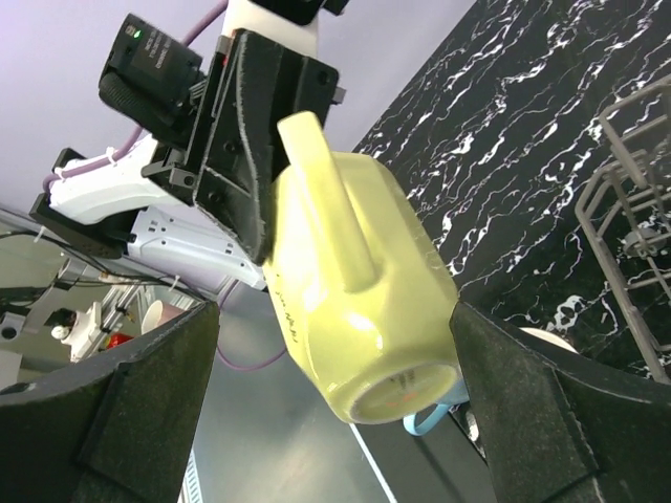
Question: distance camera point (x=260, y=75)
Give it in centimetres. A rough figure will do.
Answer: 21 centimetres

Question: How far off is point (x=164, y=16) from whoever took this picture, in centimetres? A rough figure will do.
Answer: 64 centimetres

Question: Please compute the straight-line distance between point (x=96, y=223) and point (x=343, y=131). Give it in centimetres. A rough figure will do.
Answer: 54 centimetres

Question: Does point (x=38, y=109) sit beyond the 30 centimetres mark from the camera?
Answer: yes

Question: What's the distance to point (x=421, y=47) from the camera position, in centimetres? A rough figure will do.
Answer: 84 centimetres

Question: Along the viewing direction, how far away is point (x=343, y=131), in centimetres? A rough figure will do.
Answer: 89 centimetres

